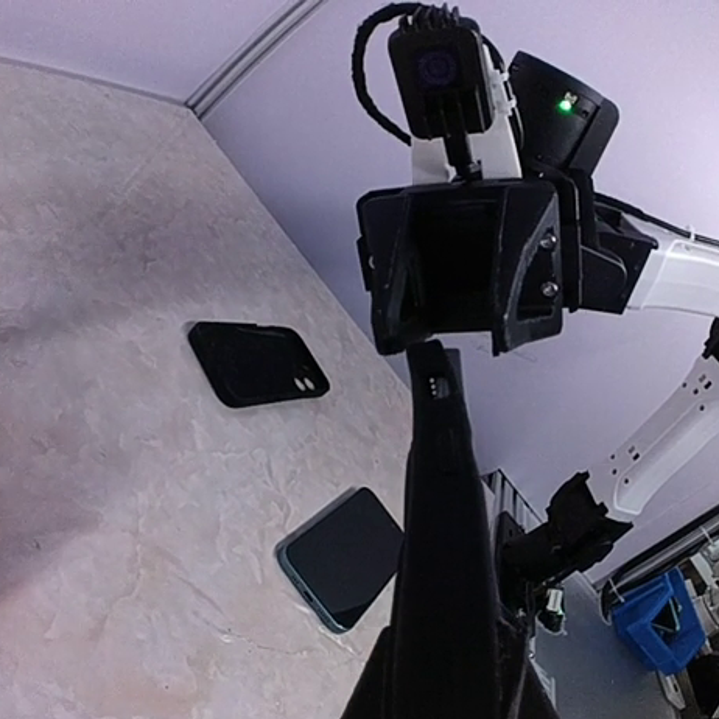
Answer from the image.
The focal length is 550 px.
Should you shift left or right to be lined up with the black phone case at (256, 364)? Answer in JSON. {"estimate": "left"}
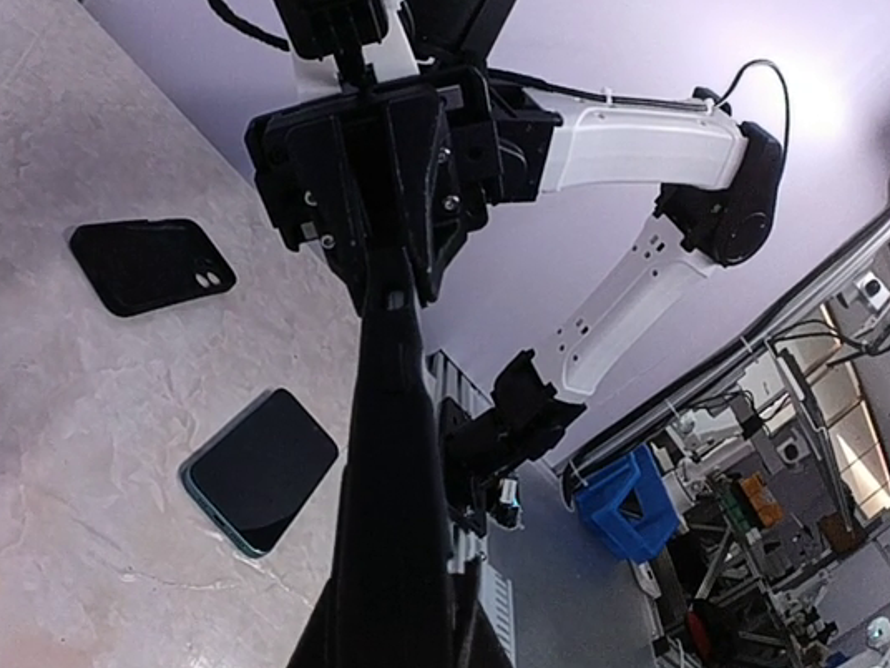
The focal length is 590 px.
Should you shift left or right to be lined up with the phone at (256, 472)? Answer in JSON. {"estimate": "left"}
